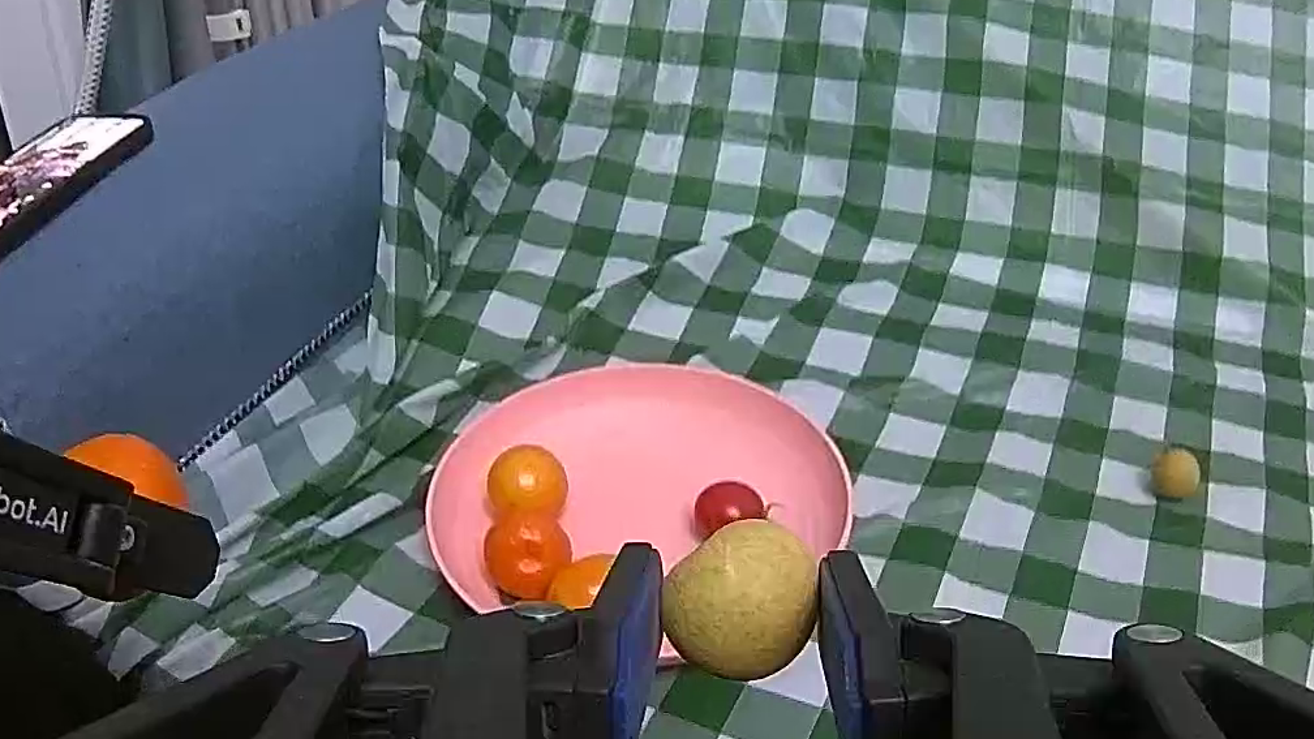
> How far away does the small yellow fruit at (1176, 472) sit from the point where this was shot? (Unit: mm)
The camera is 464 mm from the small yellow fruit at (1176, 472).
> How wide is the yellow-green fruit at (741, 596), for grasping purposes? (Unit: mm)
Something like 24 mm.
